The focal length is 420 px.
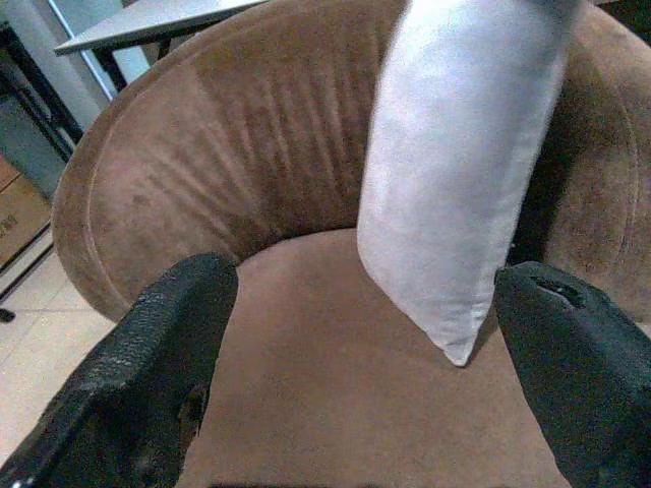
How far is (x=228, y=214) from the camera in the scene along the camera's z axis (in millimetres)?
715

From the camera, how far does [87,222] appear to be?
592 mm

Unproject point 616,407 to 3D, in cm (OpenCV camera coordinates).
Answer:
(4.4, 2.5, 6.2)

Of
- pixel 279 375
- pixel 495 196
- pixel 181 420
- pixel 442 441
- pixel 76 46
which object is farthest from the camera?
pixel 76 46

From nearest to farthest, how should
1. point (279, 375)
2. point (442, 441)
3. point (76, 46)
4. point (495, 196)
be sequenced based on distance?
point (495, 196), point (442, 441), point (279, 375), point (76, 46)

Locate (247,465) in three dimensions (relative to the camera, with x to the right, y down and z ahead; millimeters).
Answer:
(-94, 256, 476)

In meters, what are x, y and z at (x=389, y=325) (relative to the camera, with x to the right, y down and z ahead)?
(0.082, 0.111, 0.561)

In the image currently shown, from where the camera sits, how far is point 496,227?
0.398 m

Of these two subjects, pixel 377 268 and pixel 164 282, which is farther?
pixel 377 268

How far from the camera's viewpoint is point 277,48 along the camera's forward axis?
0.650 metres

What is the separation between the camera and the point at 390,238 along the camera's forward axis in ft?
1.485

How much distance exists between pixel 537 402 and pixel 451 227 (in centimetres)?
33.4

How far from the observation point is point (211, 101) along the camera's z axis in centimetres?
66.5

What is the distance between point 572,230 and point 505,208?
0.166 meters

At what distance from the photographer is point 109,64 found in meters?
0.925

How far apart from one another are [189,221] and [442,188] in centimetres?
44.1

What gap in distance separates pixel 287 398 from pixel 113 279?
31.6cm

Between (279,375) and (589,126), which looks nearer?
(589,126)

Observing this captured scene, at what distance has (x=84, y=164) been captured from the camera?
0.614 meters

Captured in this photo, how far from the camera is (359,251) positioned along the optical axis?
507 mm

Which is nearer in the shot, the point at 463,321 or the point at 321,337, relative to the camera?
the point at 463,321

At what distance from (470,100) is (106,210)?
1.688ft

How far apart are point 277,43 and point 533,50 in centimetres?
44.0
